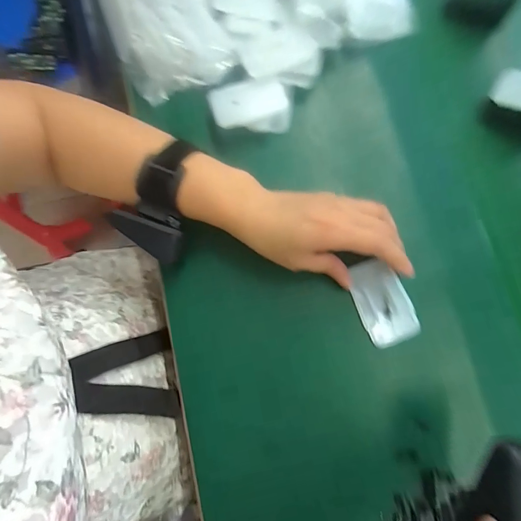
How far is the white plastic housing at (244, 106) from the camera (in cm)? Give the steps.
Opposite edges: (209, 107), (292, 107)
Real span ≈ 7.9 cm
Span in the image = 292 - 209 = 83 px
Focal length ≈ 340 px
Depth = focal length * real span / span in the image = 340 * 7.9 / 83 = 32.4 cm
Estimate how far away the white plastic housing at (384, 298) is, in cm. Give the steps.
Opposite edges: (366, 260), (399, 343)
Real span ≈ 7.8 cm
Span in the image = sqrt((399 - 366)^2 + (343 - 260)^2) = 89 px
Depth = focal length * real span / span in the image = 340 * 7.8 / 89 = 29.8 cm
